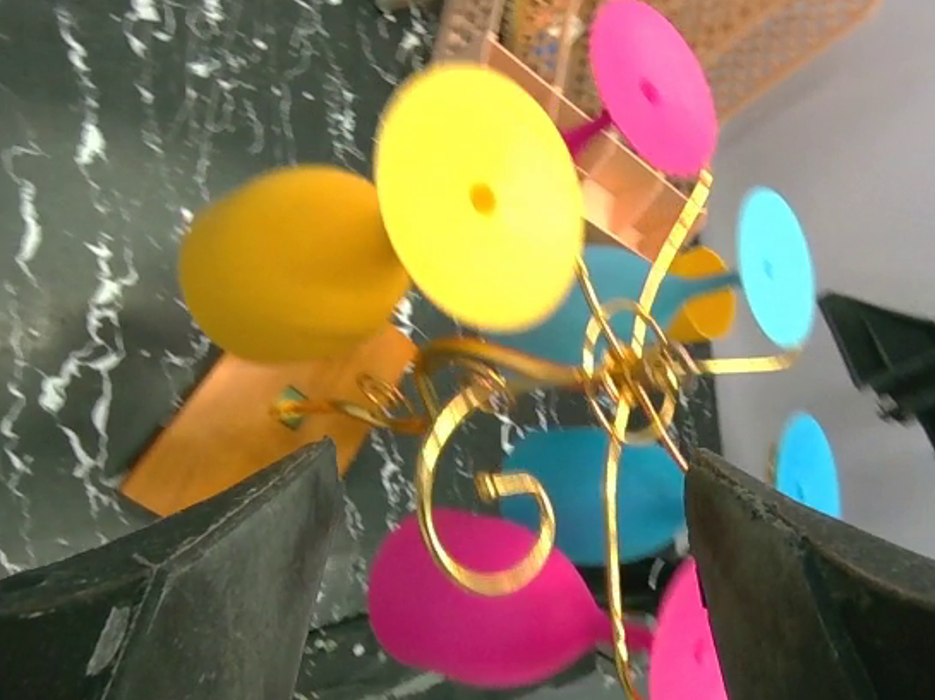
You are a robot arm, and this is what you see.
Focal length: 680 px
Along the gripper's pointing direction, the pink disc at (649, 72) lies ahead of the fingertips by 8 inches.
Measured sideways from the fingers, the position of the pink disc at (649, 72) is 2 inches to the right.
